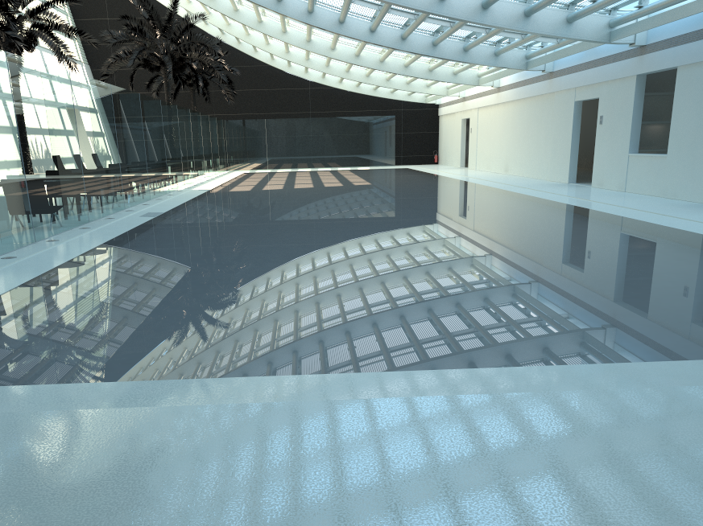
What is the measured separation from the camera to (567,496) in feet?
8.55

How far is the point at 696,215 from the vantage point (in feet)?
39.8

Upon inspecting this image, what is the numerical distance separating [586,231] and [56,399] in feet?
28.9

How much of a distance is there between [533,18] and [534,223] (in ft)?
22.0

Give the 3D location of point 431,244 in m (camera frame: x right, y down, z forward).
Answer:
(1.09, -0.23, 9.80)

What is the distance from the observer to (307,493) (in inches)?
105

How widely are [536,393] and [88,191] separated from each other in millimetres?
11657

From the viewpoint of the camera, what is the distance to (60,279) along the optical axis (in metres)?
7.77

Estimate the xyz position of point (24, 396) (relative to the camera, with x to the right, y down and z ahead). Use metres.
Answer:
(-1.88, 0.76, 3.92)

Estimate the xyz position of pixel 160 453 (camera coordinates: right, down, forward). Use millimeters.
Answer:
(-861, 851, 3052)

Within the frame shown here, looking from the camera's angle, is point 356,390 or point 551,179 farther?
point 551,179

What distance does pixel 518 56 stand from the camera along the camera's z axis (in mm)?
22740

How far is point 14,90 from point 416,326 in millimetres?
7877

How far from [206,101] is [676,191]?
94.7ft

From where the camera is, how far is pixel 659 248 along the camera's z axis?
29.5 feet

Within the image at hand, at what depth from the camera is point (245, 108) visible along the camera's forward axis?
133ft

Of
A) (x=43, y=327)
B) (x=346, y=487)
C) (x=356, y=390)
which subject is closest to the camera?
(x=346, y=487)

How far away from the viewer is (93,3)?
39306 mm

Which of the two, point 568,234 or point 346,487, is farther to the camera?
point 568,234

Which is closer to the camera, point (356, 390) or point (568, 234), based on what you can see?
point (356, 390)

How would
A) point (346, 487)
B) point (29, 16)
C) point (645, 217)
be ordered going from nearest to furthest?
1. point (346, 487)
2. point (645, 217)
3. point (29, 16)

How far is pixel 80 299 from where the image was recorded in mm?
6665

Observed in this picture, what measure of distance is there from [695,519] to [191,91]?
37.3m
